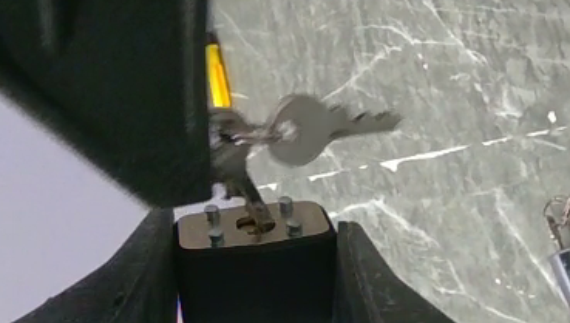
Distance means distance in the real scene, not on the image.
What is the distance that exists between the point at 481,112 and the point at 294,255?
0.383 metres

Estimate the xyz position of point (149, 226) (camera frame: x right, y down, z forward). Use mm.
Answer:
(-27, 13, 132)

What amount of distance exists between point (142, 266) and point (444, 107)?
0.437 metres

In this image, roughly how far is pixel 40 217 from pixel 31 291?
0.076 meters

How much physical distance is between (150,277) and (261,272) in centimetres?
3.3

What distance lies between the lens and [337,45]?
0.622 meters

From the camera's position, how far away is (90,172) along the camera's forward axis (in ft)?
2.385

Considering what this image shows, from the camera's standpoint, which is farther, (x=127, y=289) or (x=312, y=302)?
(x=312, y=302)

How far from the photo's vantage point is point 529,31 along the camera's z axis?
446 millimetres

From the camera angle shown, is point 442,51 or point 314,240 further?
point 442,51

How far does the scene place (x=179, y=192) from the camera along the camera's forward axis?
0.117 metres

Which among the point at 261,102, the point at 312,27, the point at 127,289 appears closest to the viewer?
the point at 127,289

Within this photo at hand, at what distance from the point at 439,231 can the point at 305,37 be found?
244 millimetres

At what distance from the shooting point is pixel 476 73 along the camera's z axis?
0.486 metres

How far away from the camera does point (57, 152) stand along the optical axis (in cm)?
71.1

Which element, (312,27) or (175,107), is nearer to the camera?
(175,107)

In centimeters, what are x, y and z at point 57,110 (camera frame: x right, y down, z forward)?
(-3.5, -0.8, 10.3)

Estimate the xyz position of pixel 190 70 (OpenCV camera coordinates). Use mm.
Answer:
(-15, -15, 110)

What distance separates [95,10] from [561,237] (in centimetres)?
40.2

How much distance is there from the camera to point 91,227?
28.41 inches

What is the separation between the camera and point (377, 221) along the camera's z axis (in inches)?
23.38

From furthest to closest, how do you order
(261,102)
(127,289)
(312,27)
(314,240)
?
(261,102) → (312,27) → (314,240) → (127,289)

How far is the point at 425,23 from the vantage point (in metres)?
0.524
